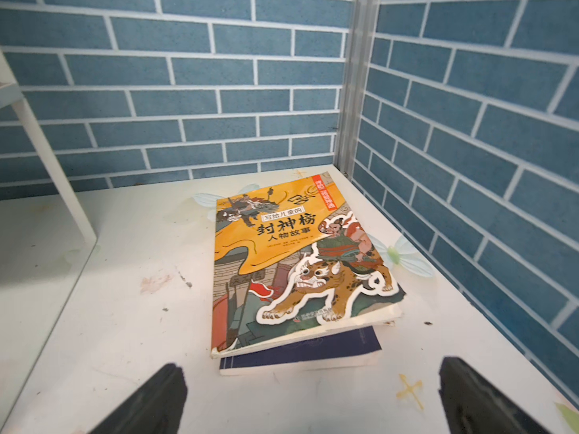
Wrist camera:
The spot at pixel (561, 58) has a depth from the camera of 21.6 cm.
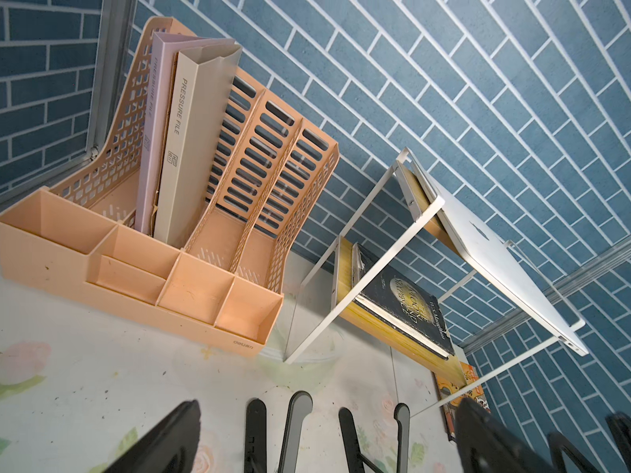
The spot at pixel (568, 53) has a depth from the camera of 48.4 cm.
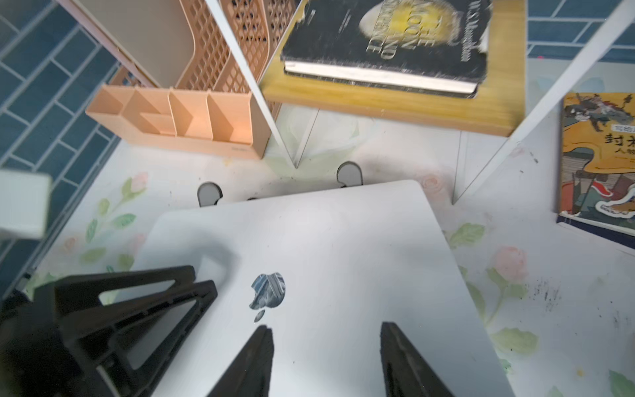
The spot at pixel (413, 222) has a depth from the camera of 21.4 cm.
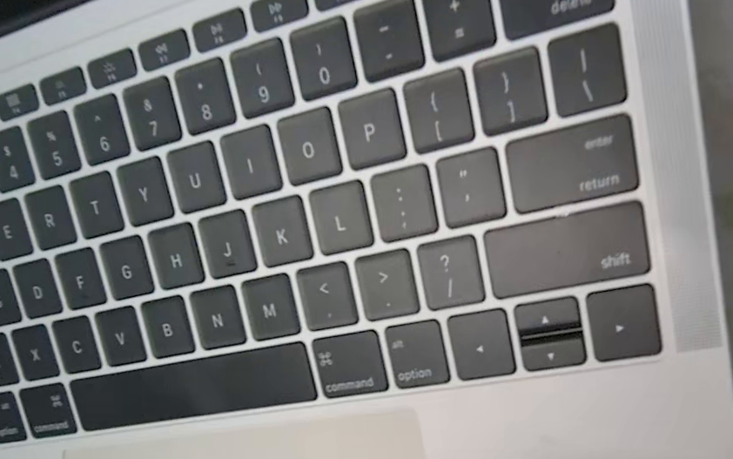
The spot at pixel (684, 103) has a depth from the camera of 12.7 cm.
